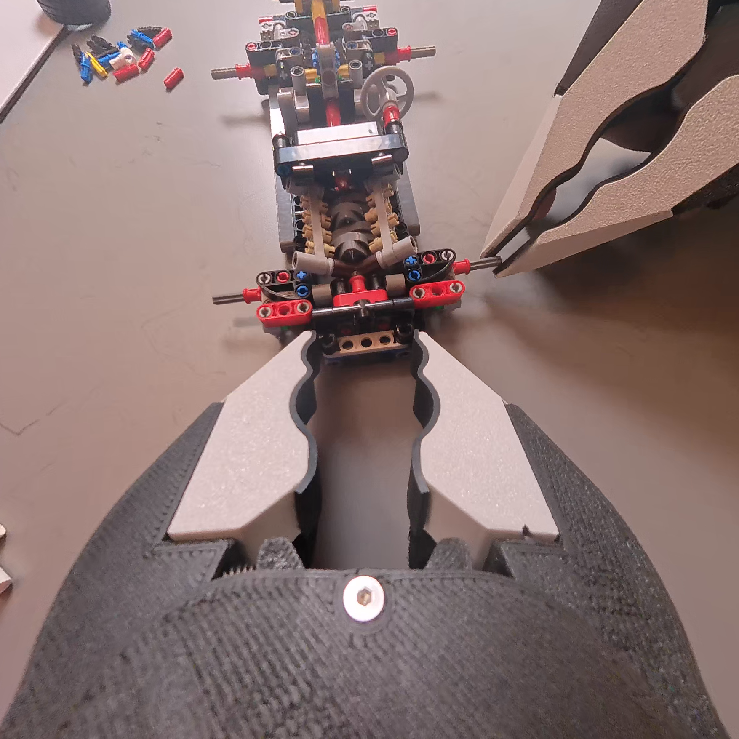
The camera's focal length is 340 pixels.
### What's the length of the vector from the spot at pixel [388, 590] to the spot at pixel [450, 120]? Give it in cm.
25.1 cm.

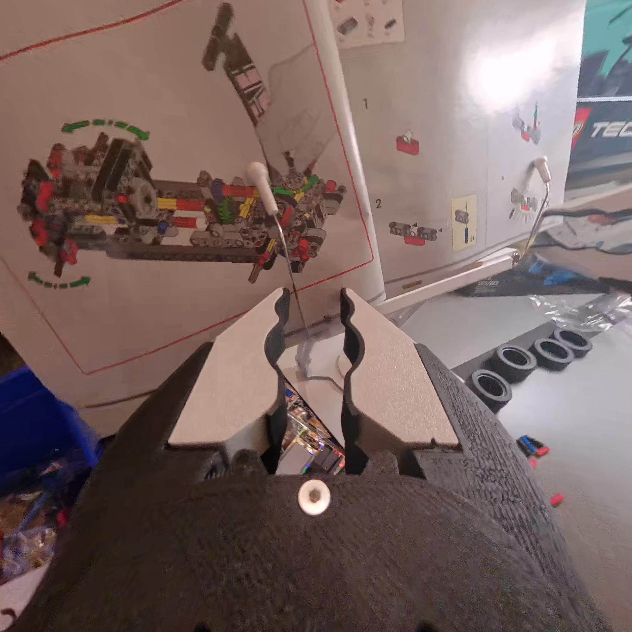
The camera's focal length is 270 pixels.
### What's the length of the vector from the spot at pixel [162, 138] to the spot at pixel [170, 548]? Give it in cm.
12.7 cm.

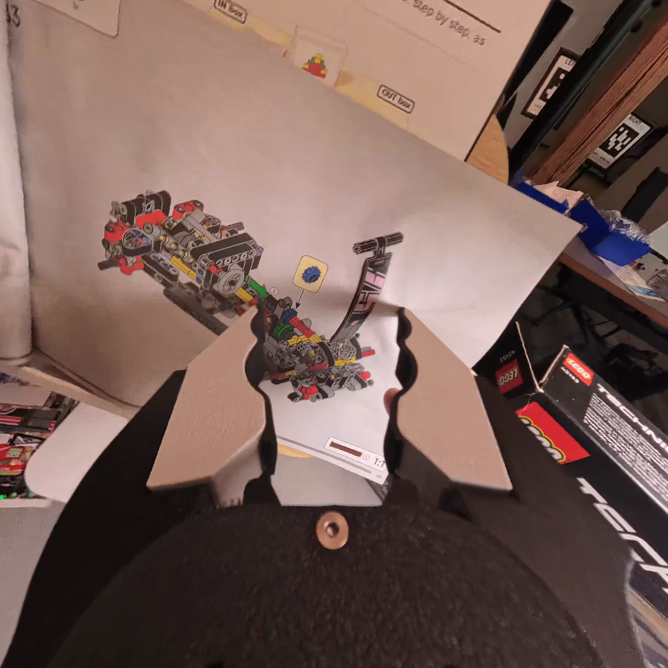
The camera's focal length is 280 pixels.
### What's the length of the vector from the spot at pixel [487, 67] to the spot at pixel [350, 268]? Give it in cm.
9.4 cm.

